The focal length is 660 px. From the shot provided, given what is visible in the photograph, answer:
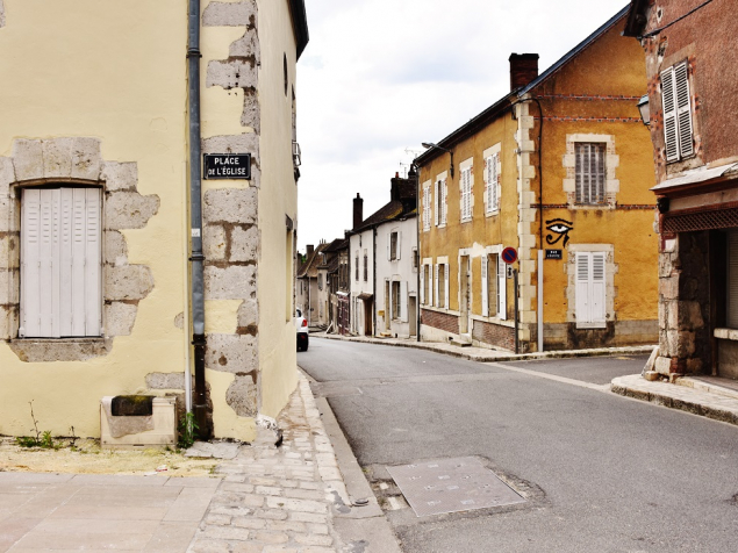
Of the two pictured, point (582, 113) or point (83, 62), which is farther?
point (582, 113)

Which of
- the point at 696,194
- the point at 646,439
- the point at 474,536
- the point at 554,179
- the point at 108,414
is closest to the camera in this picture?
the point at 474,536

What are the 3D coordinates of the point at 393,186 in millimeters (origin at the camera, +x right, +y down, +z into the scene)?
(1306, -4793, 35135)

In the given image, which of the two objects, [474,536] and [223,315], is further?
[223,315]

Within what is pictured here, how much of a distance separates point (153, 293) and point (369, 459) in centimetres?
247

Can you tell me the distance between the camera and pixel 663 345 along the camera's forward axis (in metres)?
10.3

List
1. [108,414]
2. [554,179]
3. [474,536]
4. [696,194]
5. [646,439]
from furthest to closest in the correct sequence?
[554,179]
[696,194]
[646,439]
[108,414]
[474,536]

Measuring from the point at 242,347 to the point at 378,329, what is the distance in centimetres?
2803

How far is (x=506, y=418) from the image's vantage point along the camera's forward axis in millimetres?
7830

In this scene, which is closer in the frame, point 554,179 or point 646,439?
point 646,439

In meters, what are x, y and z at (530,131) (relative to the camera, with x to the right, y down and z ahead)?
(3.96, -3.54, 16.08)

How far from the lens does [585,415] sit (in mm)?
8009

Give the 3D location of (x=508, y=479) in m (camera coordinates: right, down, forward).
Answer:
(1.15, 1.67, 5.40)

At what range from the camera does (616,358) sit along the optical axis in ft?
48.5

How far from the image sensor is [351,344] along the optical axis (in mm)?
25085

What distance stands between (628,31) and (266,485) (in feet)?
33.1

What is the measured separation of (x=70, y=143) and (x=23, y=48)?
2.97ft

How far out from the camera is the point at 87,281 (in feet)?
18.9

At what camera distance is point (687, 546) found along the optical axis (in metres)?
3.97

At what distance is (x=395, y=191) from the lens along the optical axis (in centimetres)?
3507

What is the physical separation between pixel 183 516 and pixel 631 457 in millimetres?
4054

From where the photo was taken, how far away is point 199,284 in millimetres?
5622

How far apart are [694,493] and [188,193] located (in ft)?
15.4
